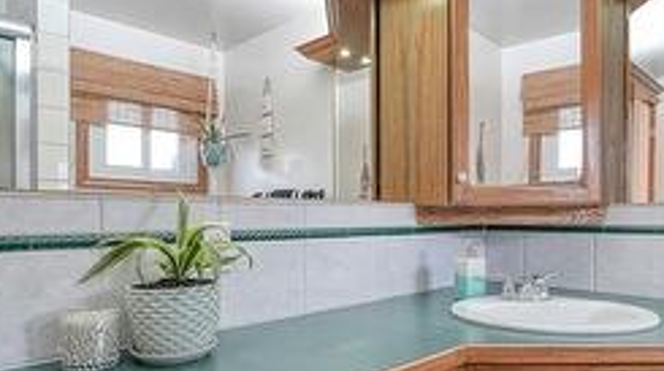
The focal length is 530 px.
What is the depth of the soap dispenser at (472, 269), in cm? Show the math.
Endpoints: (470, 241), (470, 297)
Actual span ≈ 16.1 cm
Span in pixels = 297 - 241 = 56 px
Distance from the camera = focal length * actual span / span in pixels = 530 * 16.1 / 56 = 152.4 cm
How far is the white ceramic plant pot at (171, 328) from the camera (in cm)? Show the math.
Endpoints: (123, 324), (220, 324)
Actual span ≈ 15.9 cm
Span in pixels = 220 - 123 = 97 px
Distance from the camera = focal length * actual span / span in pixels = 530 * 15.9 / 97 = 86.9 cm
